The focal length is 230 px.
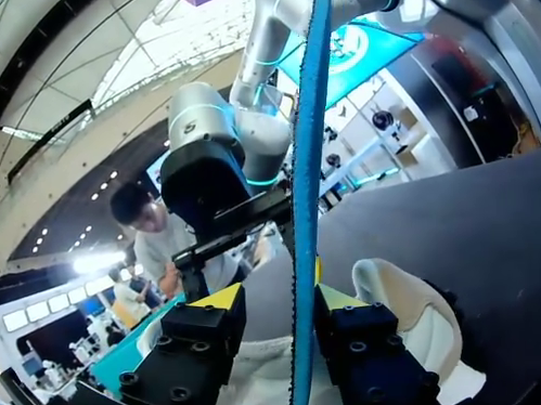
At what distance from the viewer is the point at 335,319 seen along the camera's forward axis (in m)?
0.08

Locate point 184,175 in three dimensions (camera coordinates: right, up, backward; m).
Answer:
(-0.069, 0.021, -0.174)

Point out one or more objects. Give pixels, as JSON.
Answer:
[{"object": "insole", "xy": [304, 204]}]

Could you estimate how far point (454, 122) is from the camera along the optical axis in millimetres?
1311

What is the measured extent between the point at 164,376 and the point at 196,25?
6.31 meters

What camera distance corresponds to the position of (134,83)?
474.5 cm

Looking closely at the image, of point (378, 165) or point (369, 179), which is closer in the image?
point (378, 165)

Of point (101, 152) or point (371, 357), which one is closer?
point (371, 357)

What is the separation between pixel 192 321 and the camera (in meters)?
0.08

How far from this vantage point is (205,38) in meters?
4.67

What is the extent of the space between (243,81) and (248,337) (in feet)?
2.15

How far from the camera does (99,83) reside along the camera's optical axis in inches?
159.68

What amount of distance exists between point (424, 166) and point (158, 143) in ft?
21.48

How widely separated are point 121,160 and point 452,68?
23.586 feet

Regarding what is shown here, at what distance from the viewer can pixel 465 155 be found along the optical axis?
1375 millimetres

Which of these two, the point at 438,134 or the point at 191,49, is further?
the point at 191,49

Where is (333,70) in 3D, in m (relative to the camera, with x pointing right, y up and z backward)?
(0.392, 0.836, -1.245)

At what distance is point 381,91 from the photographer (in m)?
2.81
